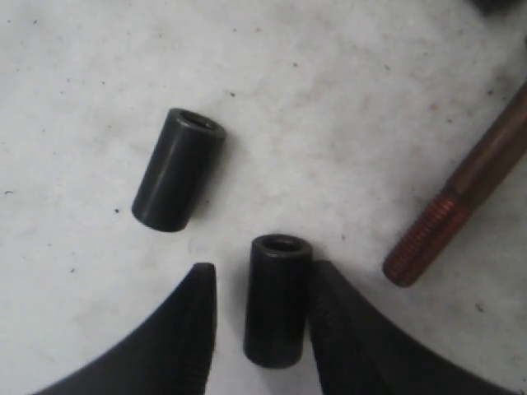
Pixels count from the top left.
Need depth of the short black cylindrical metal sleeve @ x=191, y=140 from the camera.
A) 0.11 meters
B) 0.20 meters
C) 0.36 meters
A
How long is the short black cylindrical metal sleeve @ x=191, y=140 please, in m? A rough figure will do.
0.04 meters
